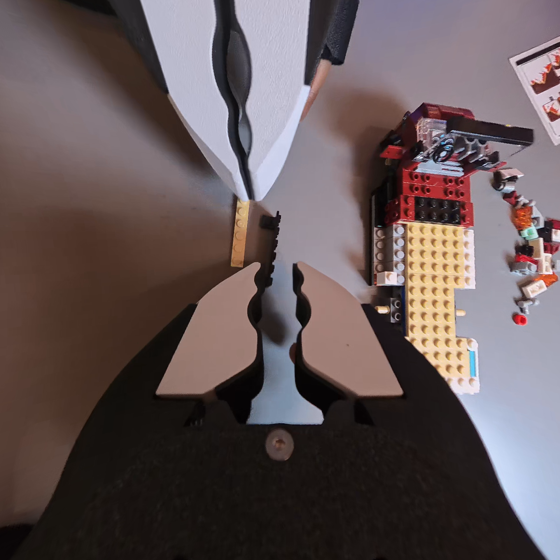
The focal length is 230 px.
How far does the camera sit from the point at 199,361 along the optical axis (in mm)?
72

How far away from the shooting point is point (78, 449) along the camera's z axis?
52 mm

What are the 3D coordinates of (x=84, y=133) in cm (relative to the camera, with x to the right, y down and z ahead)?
(-12.4, -9.3, 14.8)

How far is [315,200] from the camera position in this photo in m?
0.166

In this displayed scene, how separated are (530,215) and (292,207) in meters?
0.187

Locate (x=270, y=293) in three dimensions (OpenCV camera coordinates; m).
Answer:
(-0.006, 0.009, 0.157)

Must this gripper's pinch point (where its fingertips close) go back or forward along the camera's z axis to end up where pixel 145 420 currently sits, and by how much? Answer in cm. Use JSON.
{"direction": "back", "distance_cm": 8.7}

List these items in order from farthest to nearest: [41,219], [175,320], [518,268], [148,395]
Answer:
1. [518,268]
2. [41,219]
3. [175,320]
4. [148,395]

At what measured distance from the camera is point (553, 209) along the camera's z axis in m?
0.193

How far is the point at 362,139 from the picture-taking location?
0.175 m

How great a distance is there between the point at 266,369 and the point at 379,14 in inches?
11.16

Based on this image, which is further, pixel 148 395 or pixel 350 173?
pixel 350 173

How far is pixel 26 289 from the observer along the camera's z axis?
0.137 meters

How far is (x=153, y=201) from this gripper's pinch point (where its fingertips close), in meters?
0.092

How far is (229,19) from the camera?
9.5 centimetres

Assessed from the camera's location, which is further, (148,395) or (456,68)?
(456,68)

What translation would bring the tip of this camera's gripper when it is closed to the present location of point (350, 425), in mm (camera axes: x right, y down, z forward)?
(16, 41, -92)

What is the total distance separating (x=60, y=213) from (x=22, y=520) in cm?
17.1

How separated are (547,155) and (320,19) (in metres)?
0.240

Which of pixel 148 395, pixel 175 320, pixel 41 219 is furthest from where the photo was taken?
pixel 41 219

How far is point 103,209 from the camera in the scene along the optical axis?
0.147 m

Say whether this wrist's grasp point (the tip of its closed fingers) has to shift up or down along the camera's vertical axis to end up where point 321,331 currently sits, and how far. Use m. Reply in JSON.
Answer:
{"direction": "down", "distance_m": 0.026}

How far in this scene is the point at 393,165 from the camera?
0.159 metres

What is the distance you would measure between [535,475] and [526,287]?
137 mm

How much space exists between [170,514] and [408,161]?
0.604 feet

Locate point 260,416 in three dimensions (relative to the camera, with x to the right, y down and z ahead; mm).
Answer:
(-12, 87, 149)
